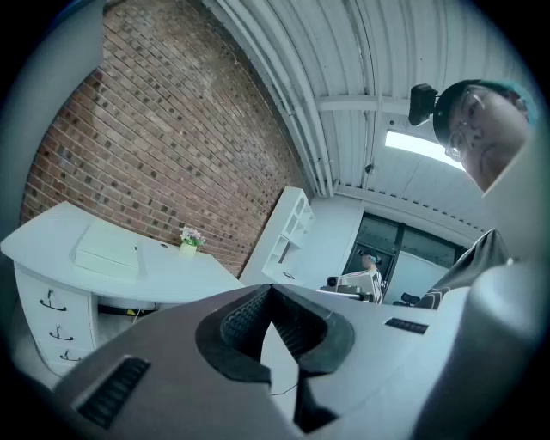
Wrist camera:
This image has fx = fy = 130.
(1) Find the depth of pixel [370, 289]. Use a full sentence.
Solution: In this image, the depth of pixel [370, 289] is roughly 0.16 m.
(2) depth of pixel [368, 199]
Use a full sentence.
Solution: The distance from the camera to pixel [368, 199] is 2.35 m.
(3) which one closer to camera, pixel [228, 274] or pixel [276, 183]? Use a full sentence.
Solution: Comparing how far pixel [228, 274] and pixel [276, 183] are from the camera, the nearer is pixel [228, 274].
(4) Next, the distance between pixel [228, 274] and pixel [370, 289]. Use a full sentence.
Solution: A straight line from pixel [228, 274] to pixel [370, 289] would be 1.01 m long.
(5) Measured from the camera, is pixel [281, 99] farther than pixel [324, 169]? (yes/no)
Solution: no
